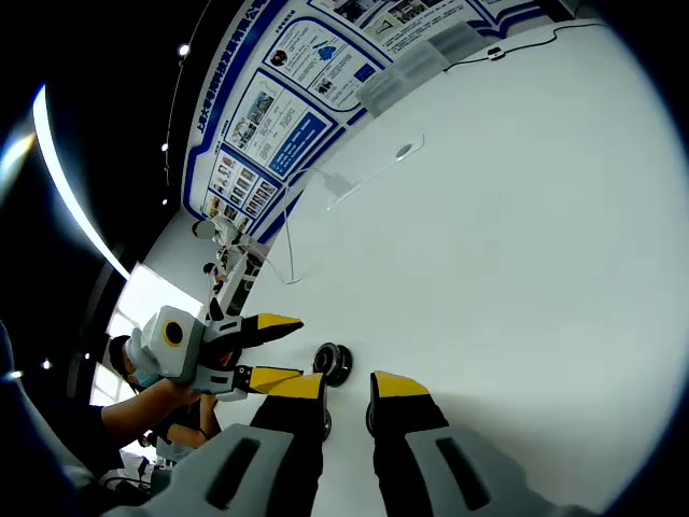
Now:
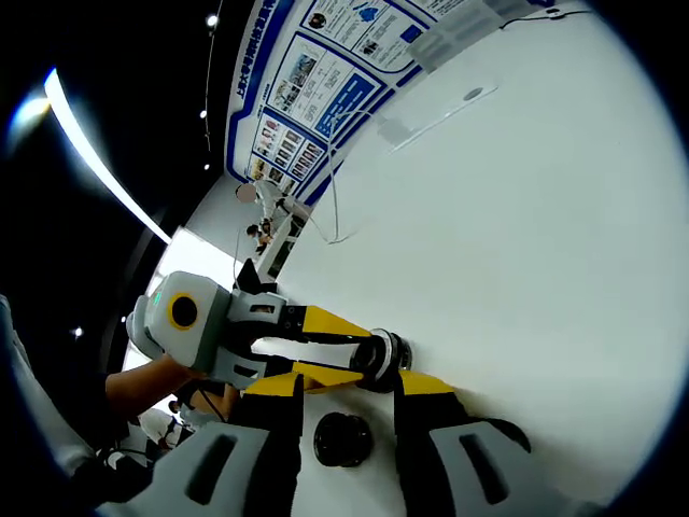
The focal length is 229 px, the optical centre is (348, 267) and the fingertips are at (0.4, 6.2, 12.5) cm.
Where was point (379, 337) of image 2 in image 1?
[329, 348]
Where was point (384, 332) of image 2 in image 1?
[333, 345]
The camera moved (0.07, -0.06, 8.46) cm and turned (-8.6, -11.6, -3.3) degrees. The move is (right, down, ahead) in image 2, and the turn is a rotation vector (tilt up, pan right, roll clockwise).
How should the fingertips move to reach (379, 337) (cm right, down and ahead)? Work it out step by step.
Match in image 1: (329, 348)
Lens distortion: too large to triangulate
Estimated depth ≈ 13.7 cm
Right of the camera ≈ 1.9 cm
Down from the camera ≈ 4.4 cm
Offset = (right, down, depth) − fingertips = (1.9, 4.4, 13.7) − (0.4, 6.2, 12.5) = (1.5, -1.8, 1.2) cm
Would the fingertips close on that exact spot? maybe
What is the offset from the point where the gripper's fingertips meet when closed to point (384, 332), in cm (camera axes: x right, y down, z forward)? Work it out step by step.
Match in image 1: (333, 345)
Lens distortion: too large to triangulate
Estimated depth ≈ 13.7 cm
Right of the camera = (x − centre x) × depth / focal length = (384 − 348) × 13.7 / 229 = 2.2 cm
Down from the camera = (y − centre y) × depth / focal length = (332 − 267) × 13.7 / 229 = 3.9 cm
Offset = (right, down, depth) − fingertips = (2.2, 3.9, 13.7) − (0.4, 6.2, 12.5) = (1.8, -2.3, 1.2) cm
Would the fingertips close on that exact spot? no
